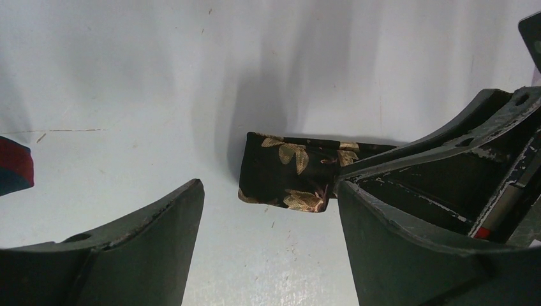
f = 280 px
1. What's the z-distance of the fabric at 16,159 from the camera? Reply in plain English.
5.1 in.
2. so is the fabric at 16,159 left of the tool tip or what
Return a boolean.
True
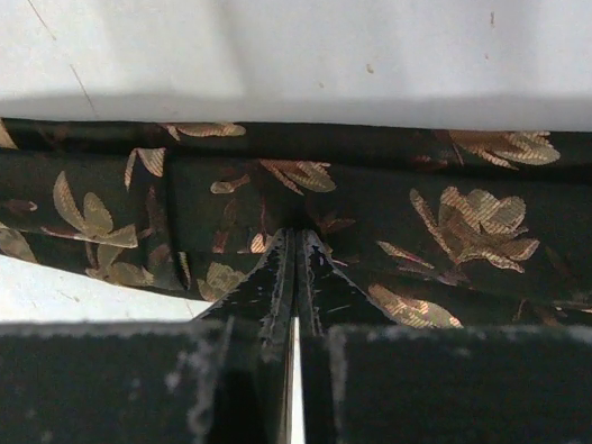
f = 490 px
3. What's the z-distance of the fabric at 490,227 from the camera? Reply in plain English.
4.7 in.
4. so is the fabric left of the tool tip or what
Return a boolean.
False
